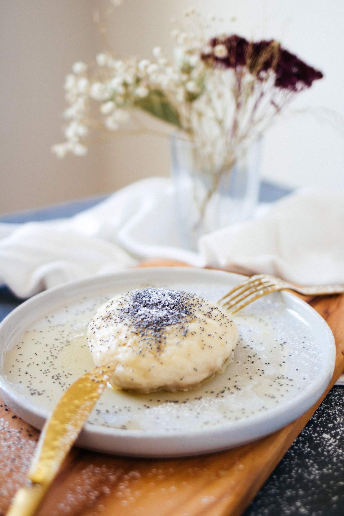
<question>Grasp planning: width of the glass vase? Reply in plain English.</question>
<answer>From the image, the width of the glass vase is estimated at 10.3 cm.</answer>
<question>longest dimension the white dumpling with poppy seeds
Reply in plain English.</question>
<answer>Taking its longest dimension, the white dumpling with poppy seeds measures about 9.5 cm.</answer>
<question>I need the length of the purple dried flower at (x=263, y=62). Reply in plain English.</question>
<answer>Tip to tip, the purple dried flower at (x=263, y=62) measures about 9.8 cm.</answer>
